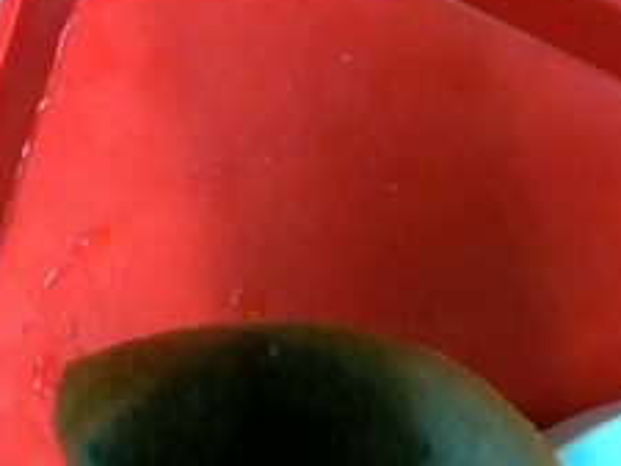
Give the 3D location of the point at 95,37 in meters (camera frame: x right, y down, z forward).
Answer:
(-0.041, -0.037, 0.174)

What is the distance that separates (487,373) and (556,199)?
0.148ft

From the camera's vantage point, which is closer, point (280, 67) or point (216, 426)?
point (216, 426)

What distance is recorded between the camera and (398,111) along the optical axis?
0.654 ft

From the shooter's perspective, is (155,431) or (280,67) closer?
(155,431)

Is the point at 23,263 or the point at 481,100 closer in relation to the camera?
the point at 23,263

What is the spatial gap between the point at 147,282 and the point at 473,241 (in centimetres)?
7.7

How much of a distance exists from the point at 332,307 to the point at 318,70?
0.052 metres

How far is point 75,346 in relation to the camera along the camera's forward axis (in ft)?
0.603

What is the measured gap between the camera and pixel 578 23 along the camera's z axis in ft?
0.665

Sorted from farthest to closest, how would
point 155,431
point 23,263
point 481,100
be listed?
point 481,100 → point 23,263 → point 155,431

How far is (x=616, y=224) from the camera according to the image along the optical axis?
0.226 metres

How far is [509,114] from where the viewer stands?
8.21 inches

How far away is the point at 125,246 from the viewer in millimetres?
184

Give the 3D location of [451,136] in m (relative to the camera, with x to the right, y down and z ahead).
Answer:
(0.031, -0.021, 0.205)

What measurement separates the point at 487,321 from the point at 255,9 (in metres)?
0.092

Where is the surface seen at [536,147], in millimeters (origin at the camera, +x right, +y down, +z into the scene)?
(53, -20, 213)

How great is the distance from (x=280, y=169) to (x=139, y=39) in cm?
3.9

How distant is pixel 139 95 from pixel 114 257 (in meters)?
0.033

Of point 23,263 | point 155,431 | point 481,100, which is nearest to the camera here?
point 155,431

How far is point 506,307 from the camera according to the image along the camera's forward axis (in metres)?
0.219

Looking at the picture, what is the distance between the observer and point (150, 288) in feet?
0.613

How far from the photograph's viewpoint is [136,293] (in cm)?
18.6
